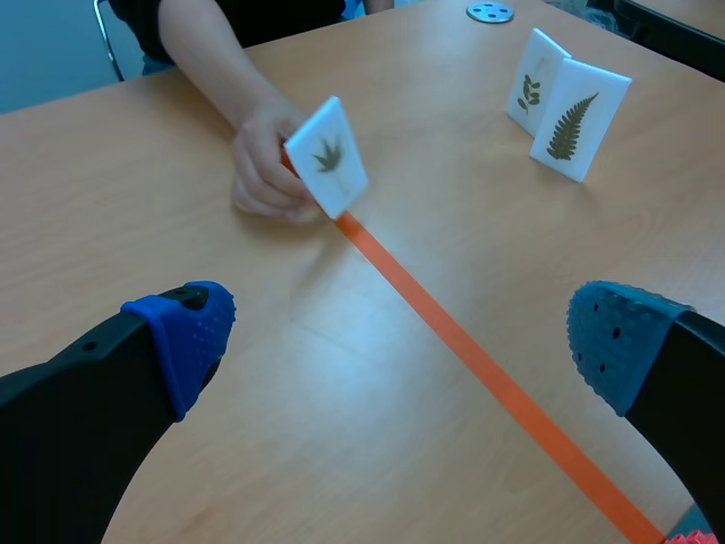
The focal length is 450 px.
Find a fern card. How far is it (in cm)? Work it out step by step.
Pixel: (587, 93)
Edge pixels: (552, 167), (598, 68)
Size in pixels = √((598 − 552)² + (167 − 68)²) = 109 px
True size ≈ 10.2 cm
Depth = focal length × true size ÷ size in pixels = 450 × 10.2 ÷ 109 = 42.1 cm
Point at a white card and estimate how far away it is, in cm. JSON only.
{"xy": [323, 153], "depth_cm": 34.8}
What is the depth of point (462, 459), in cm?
28.8
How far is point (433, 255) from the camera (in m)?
0.39
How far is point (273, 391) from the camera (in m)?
0.31
